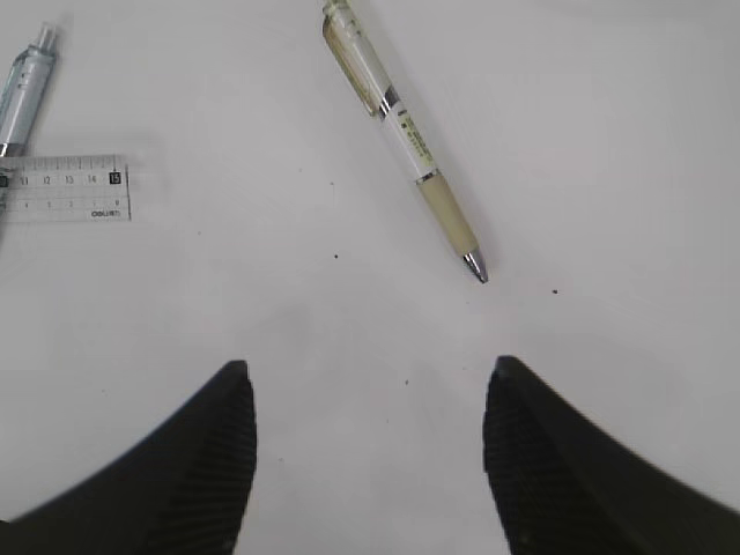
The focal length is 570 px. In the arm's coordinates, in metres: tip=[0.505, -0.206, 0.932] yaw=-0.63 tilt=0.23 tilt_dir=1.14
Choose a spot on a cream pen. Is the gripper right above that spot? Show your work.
Cream pen: pixel (404, 139)
Spot straight below the gripper: (375, 249)
Gap right in the image ≈ 0.012 m
Gap up in the image ≈ 0.050 m
Image right, in the arm's axes = (cos(yaw), sin(yaw)) = (cos(-0.63), sin(-0.63)) = (0.808, -0.589)
Image up, in the arm's axes = (-sin(yaw), cos(yaw)) = (0.589, 0.808)
Move = gap right × image right + gap up × image up = 0.012 × (0.808, -0.589) + 0.050 × (0.589, 0.808) = (0.039, 0.033) m
New position = tip + move = (0.505, -0.206) + (0.039, 0.033) = (0.544, -0.173) m
Distance to move = √(0.039² + 0.033²) = 0.051 m
Lined up (within 0.02 m)? 0.051 ≥ 0.02, so no
